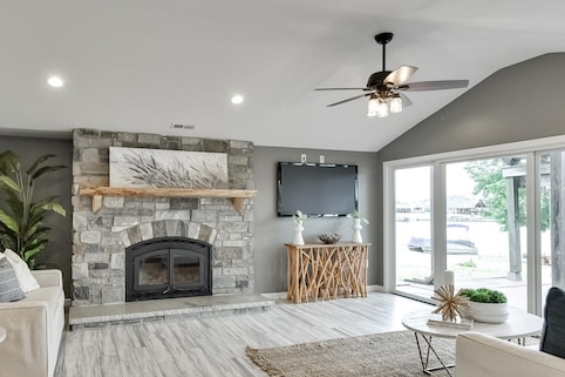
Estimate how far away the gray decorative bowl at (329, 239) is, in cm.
587.9
